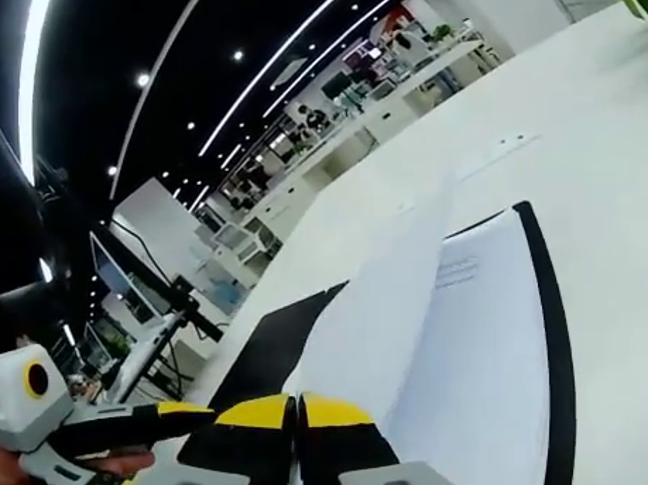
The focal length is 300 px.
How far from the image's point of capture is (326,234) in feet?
2.23

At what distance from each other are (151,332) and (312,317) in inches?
15.40

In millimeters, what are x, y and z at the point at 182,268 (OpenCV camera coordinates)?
(-2121, 372, 4139)

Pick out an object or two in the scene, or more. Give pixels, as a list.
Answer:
- top page [391, 305]

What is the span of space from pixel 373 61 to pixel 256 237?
3548 mm

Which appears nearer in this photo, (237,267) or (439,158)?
(439,158)

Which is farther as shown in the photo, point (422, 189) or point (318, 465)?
point (422, 189)

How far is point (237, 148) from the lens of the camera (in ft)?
18.65

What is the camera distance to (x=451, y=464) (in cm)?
12.0

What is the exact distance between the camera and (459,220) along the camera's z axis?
32.7 centimetres

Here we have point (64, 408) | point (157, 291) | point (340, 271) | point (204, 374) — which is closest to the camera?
point (64, 408)

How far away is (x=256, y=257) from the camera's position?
351.9cm

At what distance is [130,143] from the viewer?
3227mm

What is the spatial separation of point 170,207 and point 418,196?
489.8cm

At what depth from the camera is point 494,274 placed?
215 mm

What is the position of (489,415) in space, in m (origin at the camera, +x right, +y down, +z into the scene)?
(0.098, 0.094, 0.130)

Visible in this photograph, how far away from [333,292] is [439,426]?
28.7 centimetres

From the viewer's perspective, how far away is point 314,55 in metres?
5.51
